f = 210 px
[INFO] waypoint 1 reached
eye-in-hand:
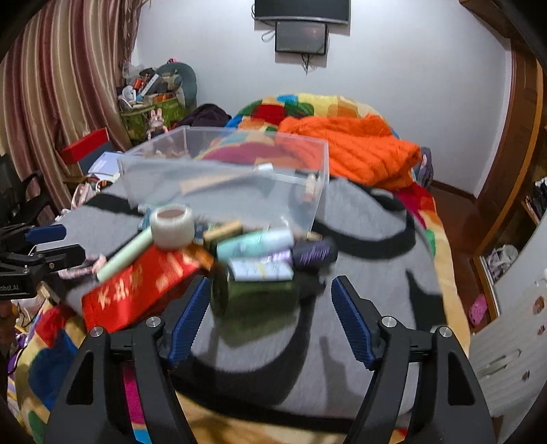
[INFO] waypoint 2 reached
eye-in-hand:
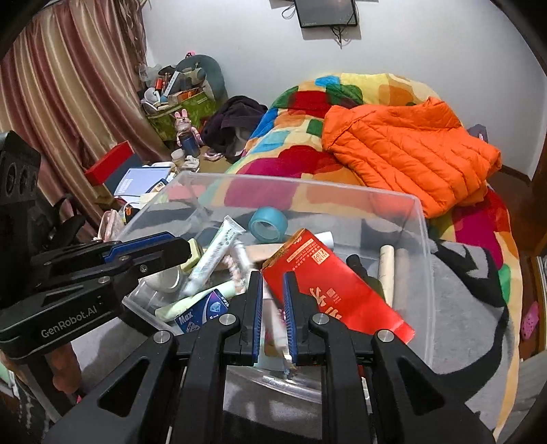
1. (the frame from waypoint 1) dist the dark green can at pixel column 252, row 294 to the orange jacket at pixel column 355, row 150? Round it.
53 cm.
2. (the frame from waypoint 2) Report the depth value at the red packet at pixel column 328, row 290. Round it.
13 cm.
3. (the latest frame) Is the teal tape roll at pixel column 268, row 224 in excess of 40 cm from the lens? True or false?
False.
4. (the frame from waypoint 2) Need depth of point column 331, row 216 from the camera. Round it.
20 cm.
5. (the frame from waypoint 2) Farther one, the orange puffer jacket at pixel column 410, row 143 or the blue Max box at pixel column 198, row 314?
The orange puffer jacket.
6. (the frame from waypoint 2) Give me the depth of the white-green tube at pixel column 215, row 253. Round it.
19 cm.
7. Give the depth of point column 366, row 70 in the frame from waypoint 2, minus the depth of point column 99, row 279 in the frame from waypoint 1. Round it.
94 cm.
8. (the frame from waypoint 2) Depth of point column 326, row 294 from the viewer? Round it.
13 cm.
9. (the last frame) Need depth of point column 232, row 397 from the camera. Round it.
12 cm.
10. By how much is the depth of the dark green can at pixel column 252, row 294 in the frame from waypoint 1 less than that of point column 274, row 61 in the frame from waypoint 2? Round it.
115 cm.
